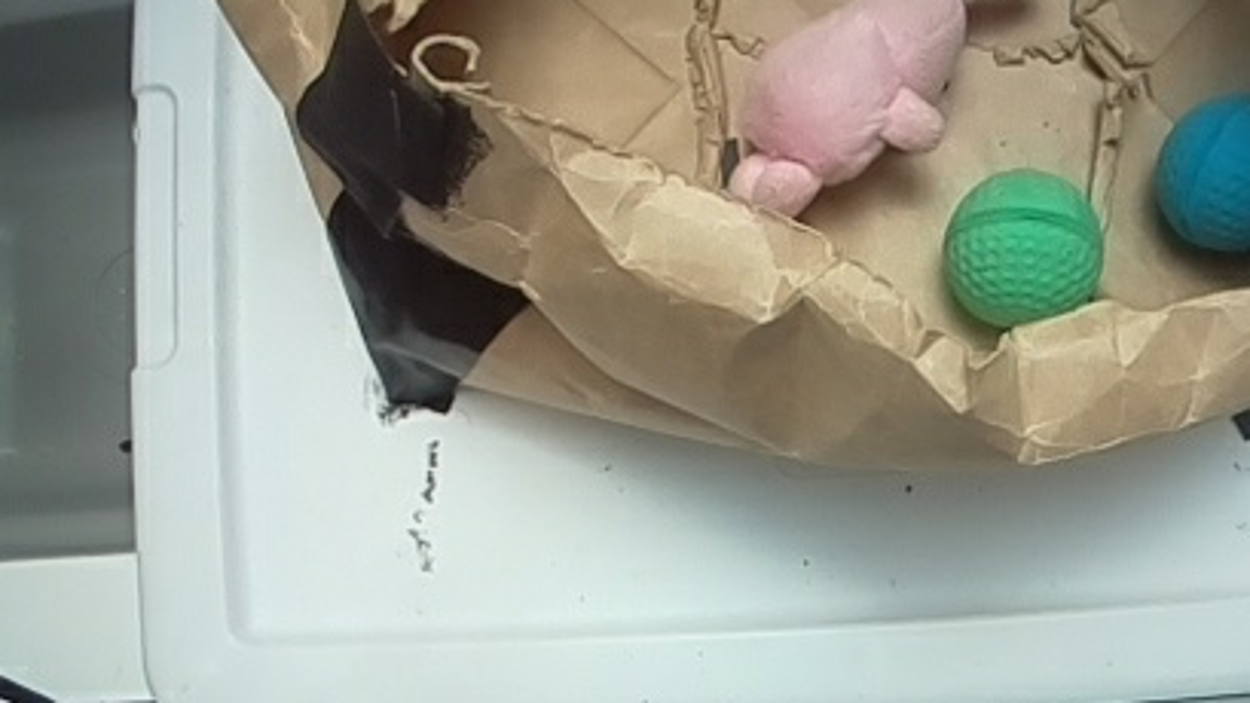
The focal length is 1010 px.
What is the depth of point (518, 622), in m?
0.28
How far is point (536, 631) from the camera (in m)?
0.28
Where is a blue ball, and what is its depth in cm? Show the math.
Pixel: (1236, 172)
Opposite edges: (1236, 93), (1236, 255)
Span in the image = 255 - 93 = 162 px
Real span ≈ 4.1 cm
Depth = focal length * real span / span in the image = 1010 * 4.1 / 162 = 25.6 cm
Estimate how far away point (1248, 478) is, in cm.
27.9
